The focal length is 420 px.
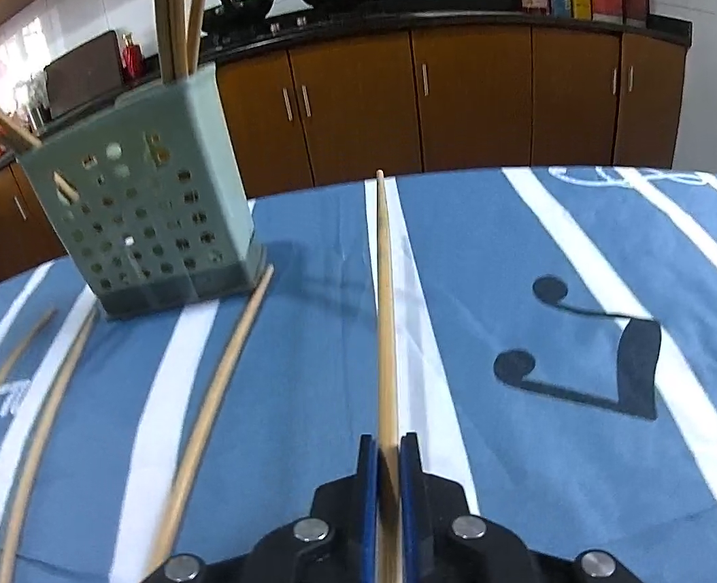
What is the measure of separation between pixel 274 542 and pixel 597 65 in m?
1.705

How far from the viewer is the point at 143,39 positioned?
57.37 inches

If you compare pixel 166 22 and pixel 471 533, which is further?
pixel 166 22

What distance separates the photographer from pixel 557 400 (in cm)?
17.1

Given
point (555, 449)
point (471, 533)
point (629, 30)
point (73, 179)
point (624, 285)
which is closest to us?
point (471, 533)

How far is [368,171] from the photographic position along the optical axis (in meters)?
1.436

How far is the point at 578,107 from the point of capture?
4.301 feet

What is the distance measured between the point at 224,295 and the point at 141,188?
0.093 meters

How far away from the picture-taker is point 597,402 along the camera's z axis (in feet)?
0.544

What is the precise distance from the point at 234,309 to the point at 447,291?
13.6 cm

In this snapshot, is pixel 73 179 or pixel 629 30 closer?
pixel 73 179

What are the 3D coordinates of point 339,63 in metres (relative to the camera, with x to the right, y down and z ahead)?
(-0.072, -0.730, 1.196)

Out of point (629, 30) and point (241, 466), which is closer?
point (241, 466)

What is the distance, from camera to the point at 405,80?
1247mm

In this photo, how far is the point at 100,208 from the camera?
22.5 centimetres

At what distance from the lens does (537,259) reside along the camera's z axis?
0.262m

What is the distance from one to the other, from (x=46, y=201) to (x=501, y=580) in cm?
30.2

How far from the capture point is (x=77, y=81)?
1445 mm

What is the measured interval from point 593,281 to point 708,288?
0.312 feet

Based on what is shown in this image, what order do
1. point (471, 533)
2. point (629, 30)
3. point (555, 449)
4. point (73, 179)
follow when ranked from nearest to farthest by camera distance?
point (471, 533) → point (555, 449) → point (73, 179) → point (629, 30)

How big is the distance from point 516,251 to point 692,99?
1771 millimetres

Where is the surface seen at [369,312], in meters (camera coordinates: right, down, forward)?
(0.006, 0.012, 0.241)

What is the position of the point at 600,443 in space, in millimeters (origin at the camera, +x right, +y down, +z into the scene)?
(104, 63, 149)
